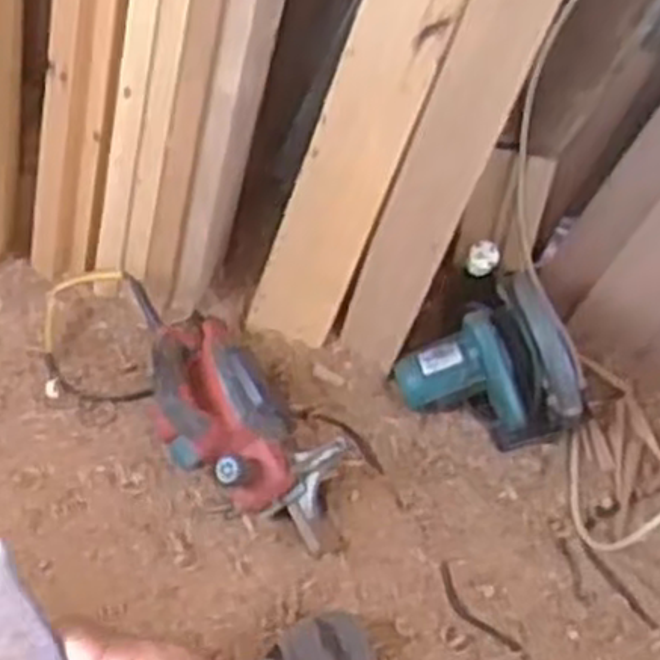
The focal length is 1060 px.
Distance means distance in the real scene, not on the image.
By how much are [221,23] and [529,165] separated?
0.48 metres

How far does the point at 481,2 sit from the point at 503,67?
0.07 m

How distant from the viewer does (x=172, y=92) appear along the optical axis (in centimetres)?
125.7

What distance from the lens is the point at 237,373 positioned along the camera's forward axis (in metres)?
1.30

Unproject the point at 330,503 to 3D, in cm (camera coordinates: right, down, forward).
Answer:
(-0.2, 22.4, 135.6)

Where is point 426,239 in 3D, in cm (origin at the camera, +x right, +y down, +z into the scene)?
(11.1, -10.4, 132.1)

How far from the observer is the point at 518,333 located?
1.38m

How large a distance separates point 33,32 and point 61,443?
50.5 centimetres

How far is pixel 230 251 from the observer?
1501 mm

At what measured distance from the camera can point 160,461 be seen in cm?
135.1

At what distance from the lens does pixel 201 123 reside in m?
1.27

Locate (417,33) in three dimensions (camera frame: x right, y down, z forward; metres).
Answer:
(0.089, -0.318, 1.229)

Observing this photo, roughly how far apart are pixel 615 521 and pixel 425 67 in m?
0.61

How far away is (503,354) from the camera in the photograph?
1.36 meters

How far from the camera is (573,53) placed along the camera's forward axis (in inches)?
55.65

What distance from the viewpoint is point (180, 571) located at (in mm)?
1287

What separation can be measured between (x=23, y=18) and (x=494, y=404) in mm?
741

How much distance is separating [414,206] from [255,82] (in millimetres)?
237
